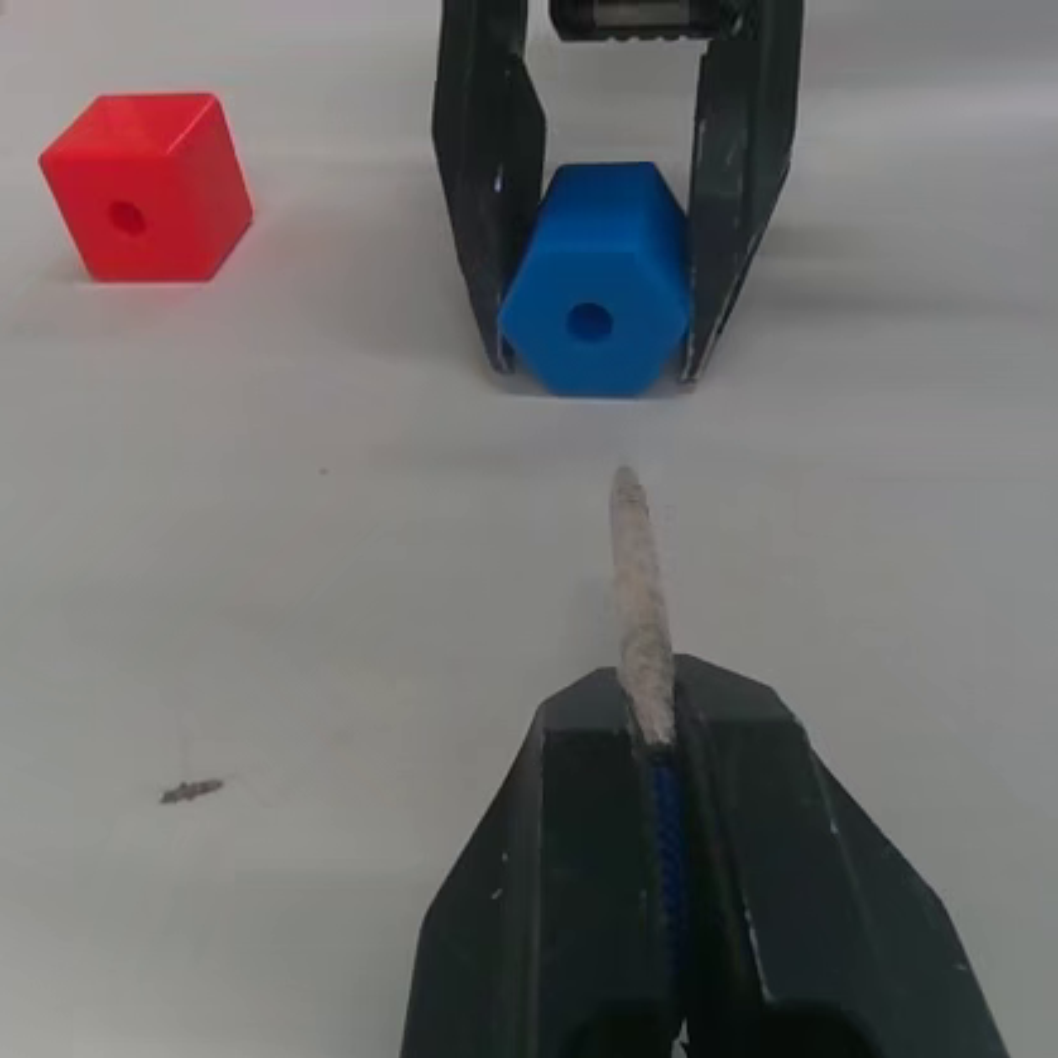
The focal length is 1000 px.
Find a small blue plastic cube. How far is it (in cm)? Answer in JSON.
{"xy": [597, 281], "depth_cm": 15.6}
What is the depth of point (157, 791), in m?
0.13
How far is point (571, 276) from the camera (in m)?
0.16
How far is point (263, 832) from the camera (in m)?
0.12
